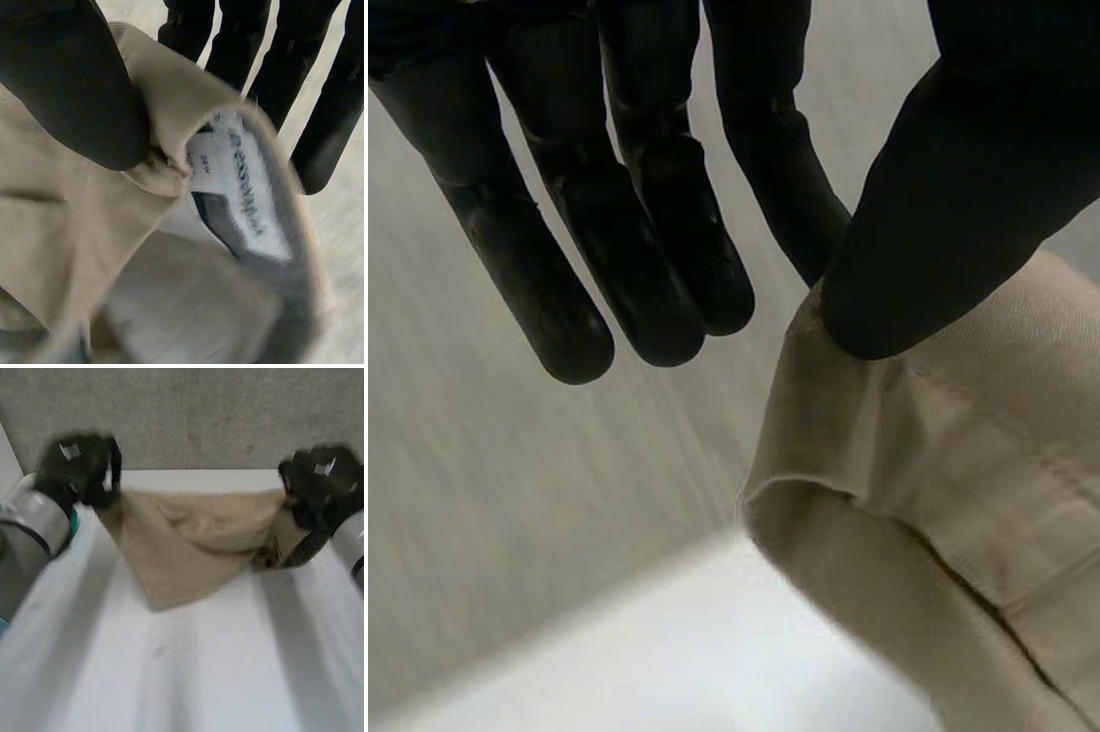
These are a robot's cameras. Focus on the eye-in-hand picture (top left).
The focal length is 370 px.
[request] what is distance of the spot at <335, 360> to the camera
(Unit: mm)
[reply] 635 millimetres.
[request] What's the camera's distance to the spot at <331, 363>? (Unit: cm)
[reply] 63.8 centimetres.
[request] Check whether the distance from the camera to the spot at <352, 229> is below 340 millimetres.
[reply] No.
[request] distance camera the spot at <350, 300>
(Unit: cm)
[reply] 62.3 centimetres.
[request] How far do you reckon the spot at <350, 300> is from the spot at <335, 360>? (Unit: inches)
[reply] 4.4 inches.
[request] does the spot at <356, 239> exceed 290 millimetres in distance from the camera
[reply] Yes.
